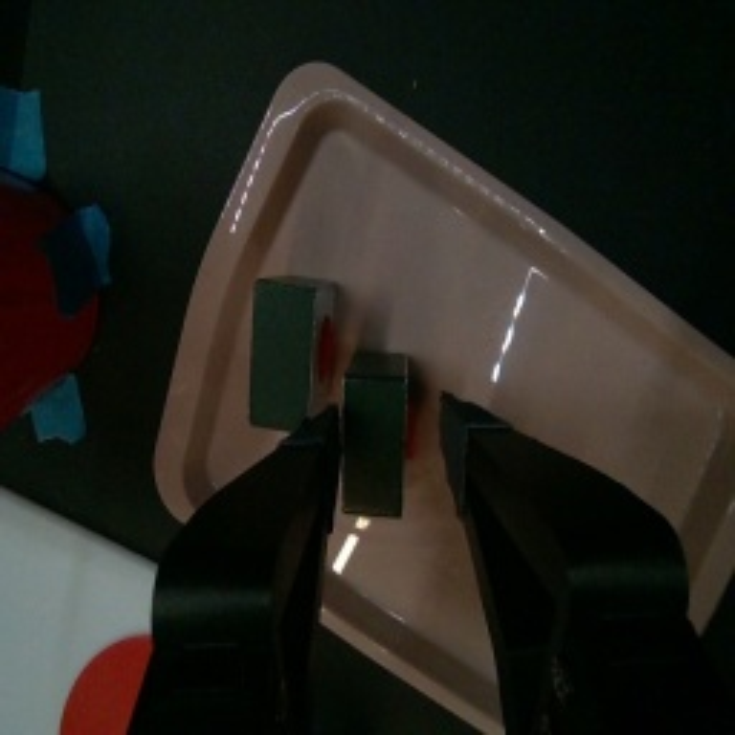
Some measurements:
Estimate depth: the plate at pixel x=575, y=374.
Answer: roughly 0.193 metres
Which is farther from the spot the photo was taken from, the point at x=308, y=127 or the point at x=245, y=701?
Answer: the point at x=308, y=127
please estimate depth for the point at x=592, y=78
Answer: roughly 0.176 metres
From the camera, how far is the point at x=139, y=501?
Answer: roughly 0.218 metres
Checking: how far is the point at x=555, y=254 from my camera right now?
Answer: roughly 0.178 metres
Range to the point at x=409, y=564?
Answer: roughly 0.209 metres
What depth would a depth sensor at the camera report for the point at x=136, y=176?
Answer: roughly 0.196 metres
